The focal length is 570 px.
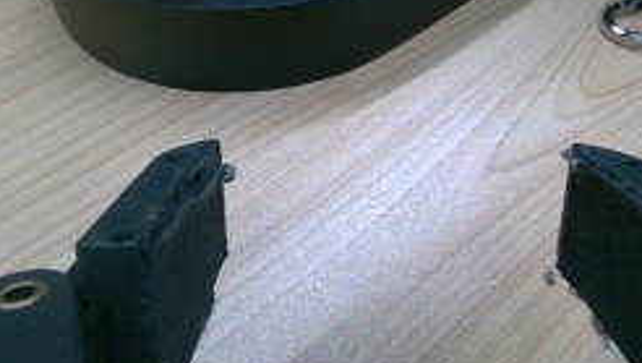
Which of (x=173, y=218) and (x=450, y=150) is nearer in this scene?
(x=173, y=218)

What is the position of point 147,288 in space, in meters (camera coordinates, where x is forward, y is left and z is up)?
(0.070, 0.021, -0.013)

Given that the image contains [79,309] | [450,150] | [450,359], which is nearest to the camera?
[79,309]

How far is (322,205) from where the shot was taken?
15.0 cm

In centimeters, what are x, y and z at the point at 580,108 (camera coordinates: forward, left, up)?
(16.8, -7.9, 2.2)

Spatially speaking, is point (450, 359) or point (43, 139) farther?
point (43, 139)

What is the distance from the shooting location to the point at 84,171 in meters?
0.159

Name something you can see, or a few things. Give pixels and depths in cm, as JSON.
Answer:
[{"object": "tray", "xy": [309, 32], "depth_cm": 16.3}, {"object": "carabiner", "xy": [640, 19], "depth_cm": 19.3}]

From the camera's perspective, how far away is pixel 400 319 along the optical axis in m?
0.130

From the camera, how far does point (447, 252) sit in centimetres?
14.0

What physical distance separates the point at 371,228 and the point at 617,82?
96 millimetres

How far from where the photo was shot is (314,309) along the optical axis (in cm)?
13.2

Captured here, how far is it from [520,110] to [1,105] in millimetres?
158

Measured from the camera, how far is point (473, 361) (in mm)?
124

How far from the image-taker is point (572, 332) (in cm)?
12.7

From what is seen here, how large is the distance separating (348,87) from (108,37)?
2.93 inches

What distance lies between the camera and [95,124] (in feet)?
0.554
